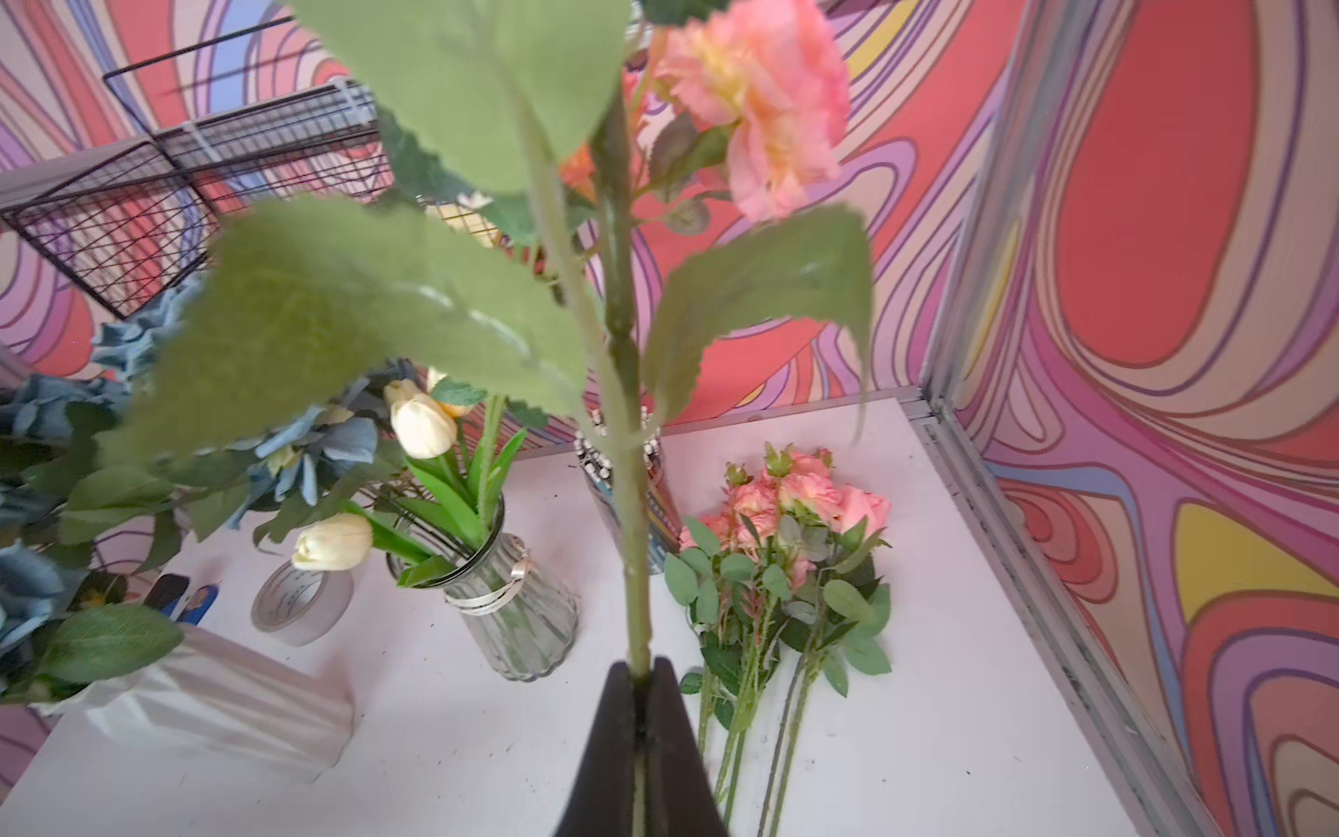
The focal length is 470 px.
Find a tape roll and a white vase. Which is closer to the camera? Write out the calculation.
Tape roll: at (300, 602), depth: about 58.7 cm
White vase: at (216, 699), depth: about 38.6 cm
Compare the depths: 38.6 < 58.7
Closer: white vase
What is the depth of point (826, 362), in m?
0.662
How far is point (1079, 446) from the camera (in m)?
0.446
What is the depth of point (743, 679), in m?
0.438
